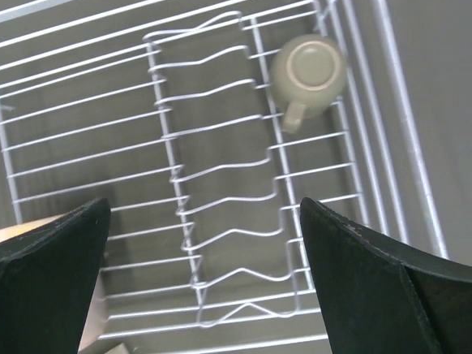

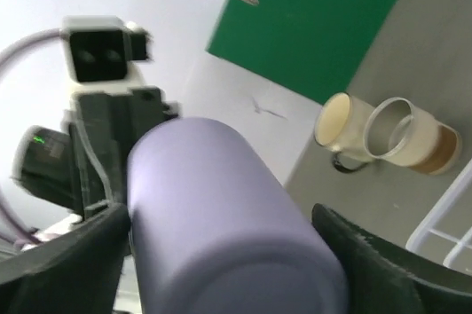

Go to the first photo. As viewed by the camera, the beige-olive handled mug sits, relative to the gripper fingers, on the right.
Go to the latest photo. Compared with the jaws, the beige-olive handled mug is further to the right in the image.
